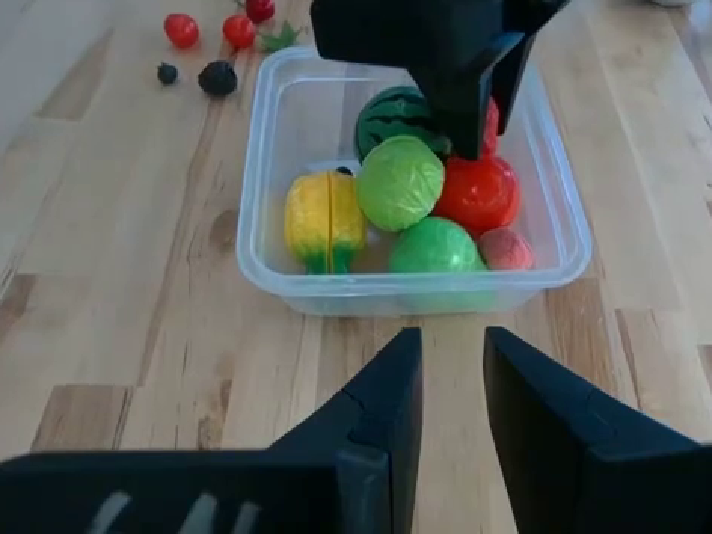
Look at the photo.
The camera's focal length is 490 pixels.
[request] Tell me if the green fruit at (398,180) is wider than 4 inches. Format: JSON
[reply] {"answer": false}
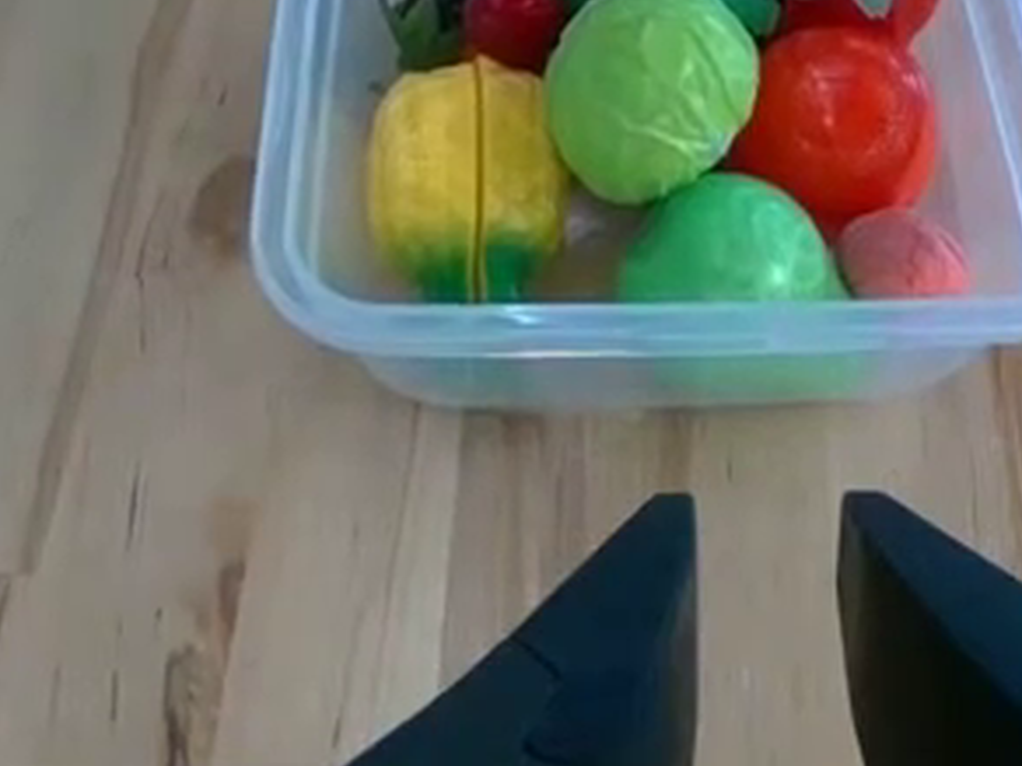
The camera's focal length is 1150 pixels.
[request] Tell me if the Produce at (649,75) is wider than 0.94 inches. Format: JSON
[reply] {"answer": true}
